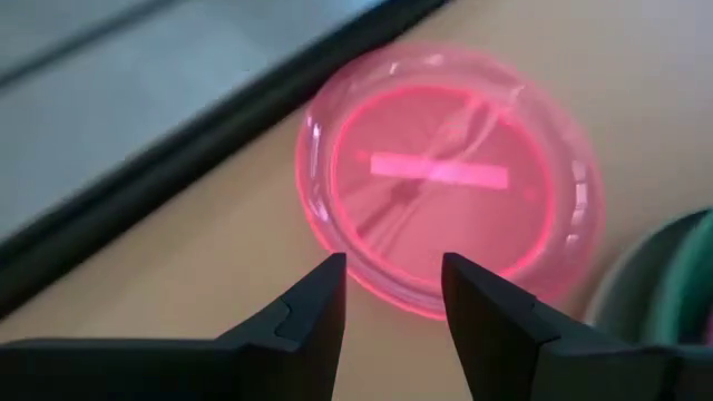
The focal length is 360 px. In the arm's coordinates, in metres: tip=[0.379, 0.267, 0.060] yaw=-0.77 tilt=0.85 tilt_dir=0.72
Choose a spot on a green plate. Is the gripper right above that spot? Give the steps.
Green plate: at (682, 300)
Where the gripper would land: (369, 311)
Error right in the image ≈ 0.130 m
Error up in the image ≈ 0.001 m
Image right, in the arm's axes = (cos(yaw), sin(yaw)) = (cos(-0.77), sin(-0.77)) = (0.718, -0.696)
Image up, in the arm's axes = (-sin(yaw), cos(yaw)) = (0.696, 0.718)
Move = error right * image right + error up * image up = 0.130 * (0.718, -0.696) + 0.001 * (0.696, 0.718) = (0.094, -0.090) m
Goal = tip + move = (0.379, 0.267) + (0.094, -0.090) = (0.473, 0.177) m
Length of the move = sqrt(0.094^2 + (-0.090)^2) = 0.130 m
Lined up (within 0.02 m)? 0.130 >= 0.02, so no
